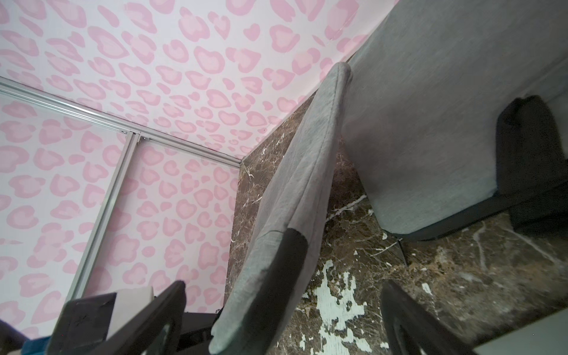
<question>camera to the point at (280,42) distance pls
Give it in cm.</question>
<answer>44.4 cm.</answer>
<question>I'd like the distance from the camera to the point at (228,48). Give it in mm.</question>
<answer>465 mm.</answer>
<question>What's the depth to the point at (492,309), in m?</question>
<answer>0.178 m.</answer>
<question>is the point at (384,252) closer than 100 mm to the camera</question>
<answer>No.</answer>
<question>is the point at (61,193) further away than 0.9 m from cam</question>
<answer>No.</answer>
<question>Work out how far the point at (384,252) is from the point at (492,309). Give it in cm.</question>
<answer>10.5 cm.</answer>
